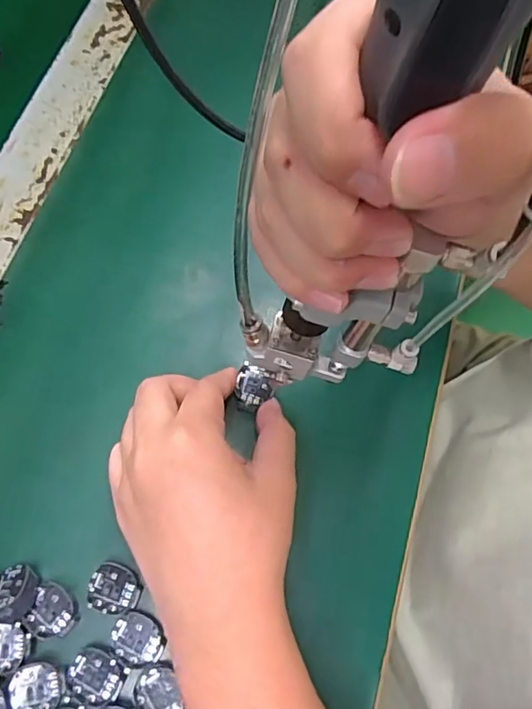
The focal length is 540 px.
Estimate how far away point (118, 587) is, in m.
0.290
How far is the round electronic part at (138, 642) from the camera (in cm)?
28.3
